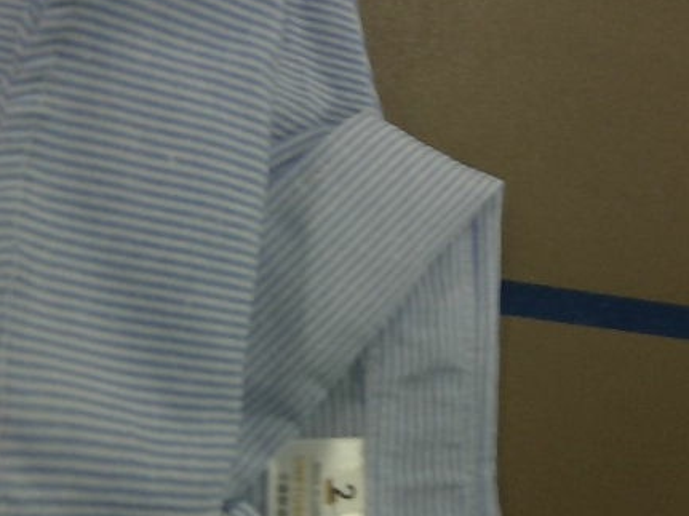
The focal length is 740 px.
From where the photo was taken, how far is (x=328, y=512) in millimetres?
181

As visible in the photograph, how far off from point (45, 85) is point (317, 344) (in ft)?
0.27

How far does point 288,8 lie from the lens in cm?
19.7

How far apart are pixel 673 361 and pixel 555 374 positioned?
0.128 ft

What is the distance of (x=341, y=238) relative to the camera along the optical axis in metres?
0.18

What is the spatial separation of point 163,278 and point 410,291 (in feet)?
0.21

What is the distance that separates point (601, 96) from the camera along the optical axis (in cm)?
21.7

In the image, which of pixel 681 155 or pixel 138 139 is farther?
pixel 681 155

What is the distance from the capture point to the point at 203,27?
0.18m

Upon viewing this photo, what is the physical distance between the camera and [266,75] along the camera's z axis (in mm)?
180

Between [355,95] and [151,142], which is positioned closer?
[151,142]

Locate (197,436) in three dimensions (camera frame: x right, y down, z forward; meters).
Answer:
(-0.032, 0.040, 0.164)

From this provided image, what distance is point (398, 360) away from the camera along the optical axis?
0.19 metres

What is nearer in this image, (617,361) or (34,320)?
(34,320)

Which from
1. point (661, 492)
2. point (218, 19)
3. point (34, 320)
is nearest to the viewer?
point (34, 320)

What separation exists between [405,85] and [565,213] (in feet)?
0.19

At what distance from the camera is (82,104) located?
0.17 metres

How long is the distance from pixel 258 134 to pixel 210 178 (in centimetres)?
1.6

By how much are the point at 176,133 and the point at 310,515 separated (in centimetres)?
9.6

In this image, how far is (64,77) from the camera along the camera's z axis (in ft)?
0.54

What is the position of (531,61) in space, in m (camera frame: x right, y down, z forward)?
(0.054, -0.057, 0.213)

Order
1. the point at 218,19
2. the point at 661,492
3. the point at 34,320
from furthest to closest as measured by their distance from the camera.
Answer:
the point at 661,492
the point at 218,19
the point at 34,320

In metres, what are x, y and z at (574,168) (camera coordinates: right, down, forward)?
(0.067, -0.026, 0.212)
